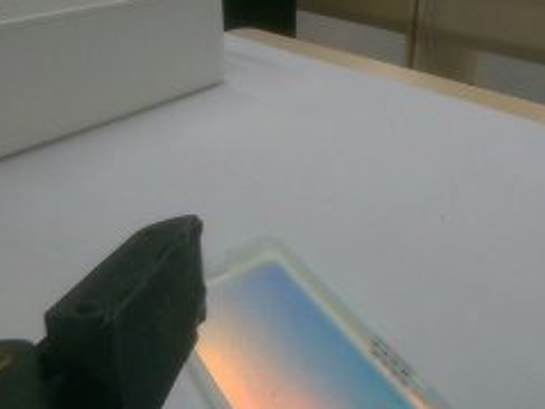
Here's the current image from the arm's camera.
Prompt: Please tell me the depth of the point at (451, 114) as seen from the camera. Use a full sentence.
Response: Relative to the camera, the point at (451, 114) sits at a depth of 42.7 cm.

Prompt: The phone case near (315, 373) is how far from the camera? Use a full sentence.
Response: The distance between the lens and the phone case near (315, 373) is 21.6 cm.

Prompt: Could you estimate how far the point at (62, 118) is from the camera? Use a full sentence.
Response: The point at (62, 118) sits 40.2 cm from the camera.

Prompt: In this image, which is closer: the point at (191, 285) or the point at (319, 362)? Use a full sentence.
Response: Of the point at (191, 285) and the point at (319, 362), the shallower in depth is the point at (191, 285).

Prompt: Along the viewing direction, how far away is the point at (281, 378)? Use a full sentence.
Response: The camera is separated from the point at (281, 378) by 21.5 cm.

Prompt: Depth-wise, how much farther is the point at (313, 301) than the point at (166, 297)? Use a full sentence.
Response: The point at (313, 301) is farther from the camera than the point at (166, 297) by 17.2 cm.

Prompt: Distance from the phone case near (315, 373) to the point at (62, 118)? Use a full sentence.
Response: The 3D distance between the point at (62, 118) and the phone case near (315, 373) comes to 29.4 cm.

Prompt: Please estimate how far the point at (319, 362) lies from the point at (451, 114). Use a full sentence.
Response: The Euclidean distance from the point at (319, 362) to the point at (451, 114) measures 29.3 cm.

